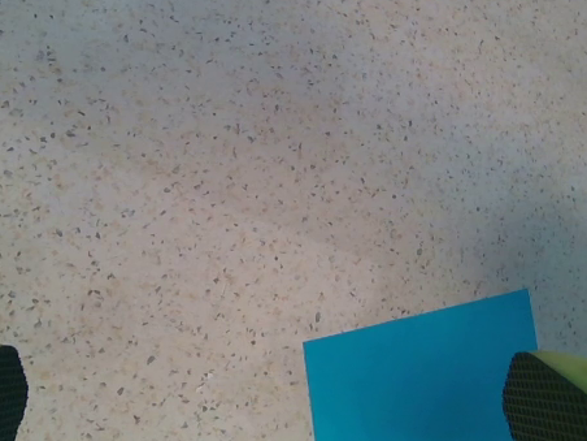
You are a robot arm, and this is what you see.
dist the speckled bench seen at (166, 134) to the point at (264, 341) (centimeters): 11.9
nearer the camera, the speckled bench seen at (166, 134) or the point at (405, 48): speckled bench seen at (166, 134)
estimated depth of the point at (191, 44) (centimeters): 26.2
